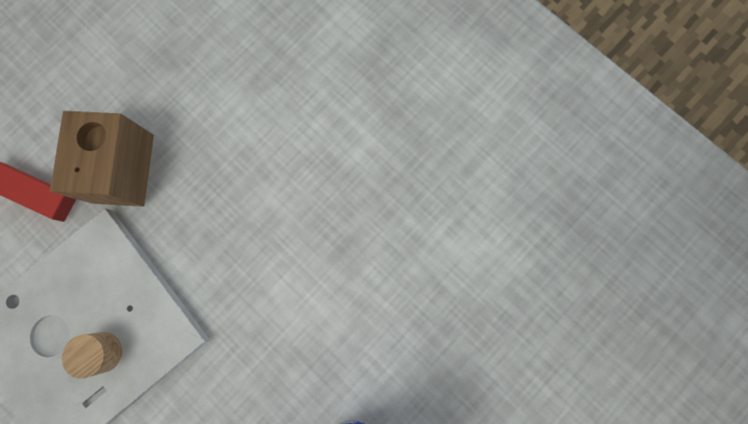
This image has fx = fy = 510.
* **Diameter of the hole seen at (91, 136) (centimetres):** 2.4
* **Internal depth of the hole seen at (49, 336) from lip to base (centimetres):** 0.5
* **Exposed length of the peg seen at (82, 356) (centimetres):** 2.7
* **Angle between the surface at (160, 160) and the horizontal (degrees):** 0
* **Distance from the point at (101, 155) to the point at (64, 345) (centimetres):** 16.5
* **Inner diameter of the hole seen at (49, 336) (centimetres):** 3.4
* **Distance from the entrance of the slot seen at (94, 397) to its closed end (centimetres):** 0.5
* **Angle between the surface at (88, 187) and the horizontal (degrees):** 0
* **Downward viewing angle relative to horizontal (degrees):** 81
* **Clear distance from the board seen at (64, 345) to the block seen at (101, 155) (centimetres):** 0.5
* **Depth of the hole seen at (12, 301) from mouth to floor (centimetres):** 0.9
